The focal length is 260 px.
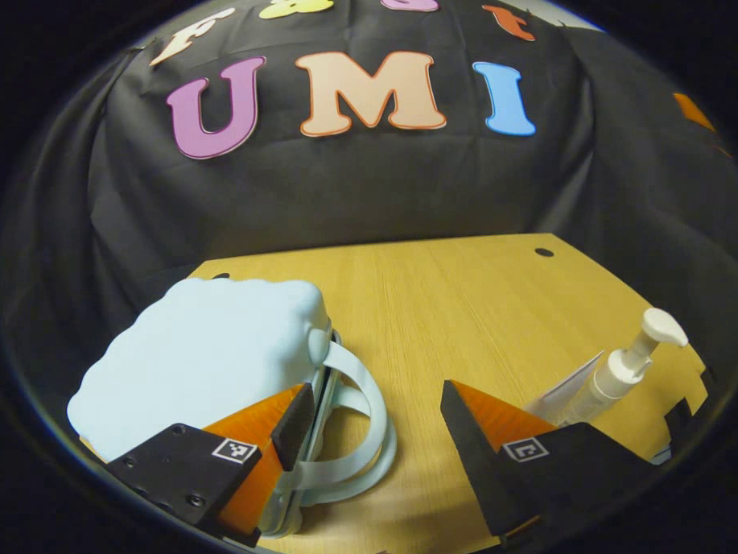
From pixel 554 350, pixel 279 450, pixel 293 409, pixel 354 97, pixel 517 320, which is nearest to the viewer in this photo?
pixel 279 450

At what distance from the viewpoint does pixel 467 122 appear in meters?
0.502

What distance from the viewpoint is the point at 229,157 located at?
50.6 centimetres

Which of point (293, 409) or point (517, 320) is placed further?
point (517, 320)

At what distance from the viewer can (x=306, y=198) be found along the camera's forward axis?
0.594m

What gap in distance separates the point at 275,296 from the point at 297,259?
16.70 inches

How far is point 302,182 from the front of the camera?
1.867 feet

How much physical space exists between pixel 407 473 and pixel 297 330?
18.7 centimetres

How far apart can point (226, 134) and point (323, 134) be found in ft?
0.803

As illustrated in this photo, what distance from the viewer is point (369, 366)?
313 millimetres

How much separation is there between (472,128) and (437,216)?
29.0 cm

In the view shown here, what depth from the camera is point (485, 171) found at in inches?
22.75

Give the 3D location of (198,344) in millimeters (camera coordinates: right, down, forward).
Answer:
(-136, 59, 166)

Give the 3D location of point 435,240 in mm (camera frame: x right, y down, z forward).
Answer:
(173, -108, 646)

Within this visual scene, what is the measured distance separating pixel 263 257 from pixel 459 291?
50.4 cm

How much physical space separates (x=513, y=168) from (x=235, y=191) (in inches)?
29.33

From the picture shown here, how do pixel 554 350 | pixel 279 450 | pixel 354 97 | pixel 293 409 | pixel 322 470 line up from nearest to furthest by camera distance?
pixel 279 450
pixel 293 409
pixel 322 470
pixel 554 350
pixel 354 97

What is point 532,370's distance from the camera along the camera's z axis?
26.0cm

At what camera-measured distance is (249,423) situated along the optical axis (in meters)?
0.090

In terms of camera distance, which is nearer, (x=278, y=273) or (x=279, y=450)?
(x=279, y=450)

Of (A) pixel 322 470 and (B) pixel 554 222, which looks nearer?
(A) pixel 322 470

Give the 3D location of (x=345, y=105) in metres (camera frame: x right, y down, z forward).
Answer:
(-0.057, -0.445, 0.467)

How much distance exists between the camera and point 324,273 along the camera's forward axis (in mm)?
548
